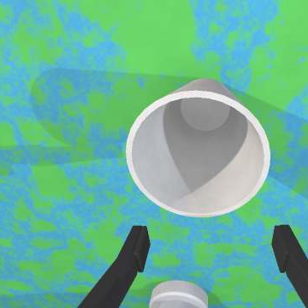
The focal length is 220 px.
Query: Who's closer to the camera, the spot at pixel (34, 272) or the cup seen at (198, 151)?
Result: From the camera's viewpoint, the closer of the spot at pixel (34, 272) and the cup seen at (198, 151) is the cup seen at (198, 151).
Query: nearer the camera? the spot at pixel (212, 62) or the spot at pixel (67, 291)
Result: Of the two, the spot at pixel (212, 62) and the spot at pixel (67, 291), the one nearest the camera is the spot at pixel (212, 62).
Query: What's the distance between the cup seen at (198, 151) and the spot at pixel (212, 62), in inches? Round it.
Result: The distance from the cup seen at (198, 151) to the spot at pixel (212, 62) is 3 inches.
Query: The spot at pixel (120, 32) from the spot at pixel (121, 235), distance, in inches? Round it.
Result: Measured in 3D, the distance from the spot at pixel (120, 32) to the spot at pixel (121, 235) is 9 inches.
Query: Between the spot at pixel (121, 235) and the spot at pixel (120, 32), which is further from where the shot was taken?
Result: Of the spot at pixel (120, 32) and the spot at pixel (121, 235), the camera is farther from the spot at pixel (121, 235).
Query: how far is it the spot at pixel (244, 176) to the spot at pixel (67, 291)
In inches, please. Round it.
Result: Measured point to point, the spot at pixel (244, 176) and the spot at pixel (67, 291) are 16 inches apart.
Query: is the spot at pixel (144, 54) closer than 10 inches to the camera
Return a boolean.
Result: True
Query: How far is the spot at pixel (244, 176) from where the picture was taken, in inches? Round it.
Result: The spot at pixel (244, 176) sits 5 inches from the camera.
